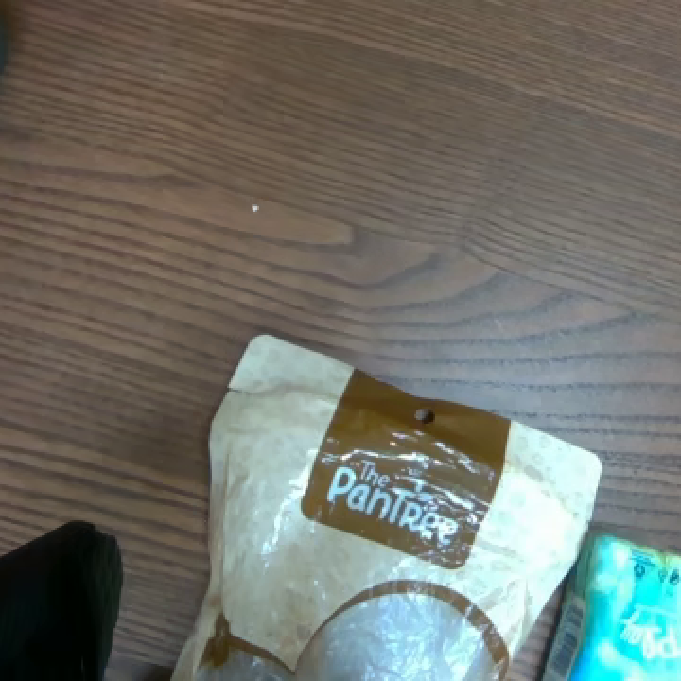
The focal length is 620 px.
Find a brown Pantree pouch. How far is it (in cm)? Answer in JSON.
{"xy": [401, 504], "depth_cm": 23.0}
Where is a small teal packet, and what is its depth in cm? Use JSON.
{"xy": [634, 636], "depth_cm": 22.9}
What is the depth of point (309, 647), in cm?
21.3
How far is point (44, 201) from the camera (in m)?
0.261
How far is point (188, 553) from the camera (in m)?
0.244
